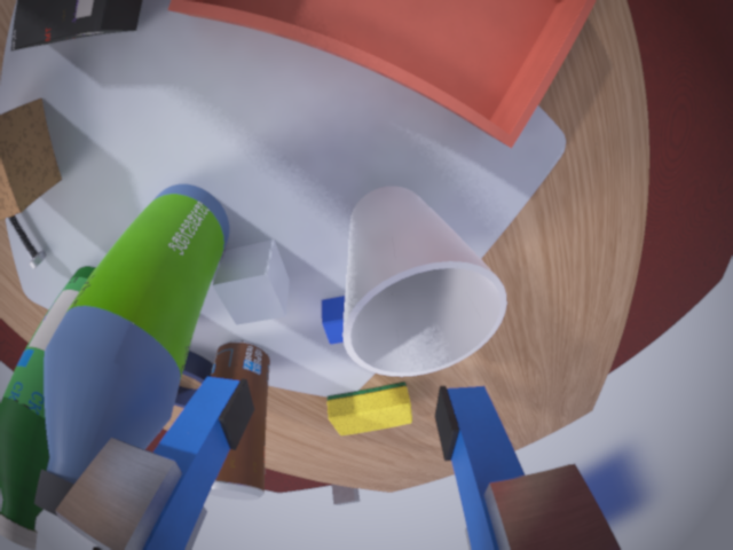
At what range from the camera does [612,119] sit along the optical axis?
158 millimetres

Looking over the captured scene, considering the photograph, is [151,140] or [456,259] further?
[151,140]

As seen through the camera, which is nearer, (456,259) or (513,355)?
(456,259)

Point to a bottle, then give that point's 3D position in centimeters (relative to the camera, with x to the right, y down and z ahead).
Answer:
(128, 336), at (-8.2, 2.1, 8.1)

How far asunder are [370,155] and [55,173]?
22.3 cm

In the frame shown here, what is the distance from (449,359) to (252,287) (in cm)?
11.8

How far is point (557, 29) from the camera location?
0.349 ft

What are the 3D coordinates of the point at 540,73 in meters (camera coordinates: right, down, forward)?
(0.093, -0.108, 0.119)

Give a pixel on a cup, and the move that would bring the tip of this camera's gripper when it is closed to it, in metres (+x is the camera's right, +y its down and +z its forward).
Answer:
[418,304], offset (0.039, -0.025, 0.081)

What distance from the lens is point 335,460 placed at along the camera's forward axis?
514 mm

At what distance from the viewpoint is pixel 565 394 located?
1.636 feet

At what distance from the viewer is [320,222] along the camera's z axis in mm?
192

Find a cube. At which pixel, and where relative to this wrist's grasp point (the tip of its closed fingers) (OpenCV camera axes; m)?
[333, 319], offset (-0.015, -0.011, 0.120)

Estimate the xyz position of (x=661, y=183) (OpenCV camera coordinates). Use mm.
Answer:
(1966, -607, 1277)

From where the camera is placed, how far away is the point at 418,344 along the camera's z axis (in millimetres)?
161

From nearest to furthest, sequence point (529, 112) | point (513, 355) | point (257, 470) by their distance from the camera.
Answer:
point (529, 112), point (257, 470), point (513, 355)

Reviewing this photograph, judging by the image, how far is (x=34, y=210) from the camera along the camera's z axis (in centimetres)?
13.6

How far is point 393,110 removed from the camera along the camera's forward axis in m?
0.152

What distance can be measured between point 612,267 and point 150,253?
0.403 metres

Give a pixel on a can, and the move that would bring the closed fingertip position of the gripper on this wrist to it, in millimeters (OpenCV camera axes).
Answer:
(251, 448), offset (-75, 83, 88)

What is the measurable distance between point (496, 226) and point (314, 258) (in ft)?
0.445

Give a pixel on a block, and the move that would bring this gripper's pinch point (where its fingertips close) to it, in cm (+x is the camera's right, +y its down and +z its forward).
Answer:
(253, 283), offset (-5.8, -3.8, 7.3)

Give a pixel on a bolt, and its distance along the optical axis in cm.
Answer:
(32, 250), 14.5 cm
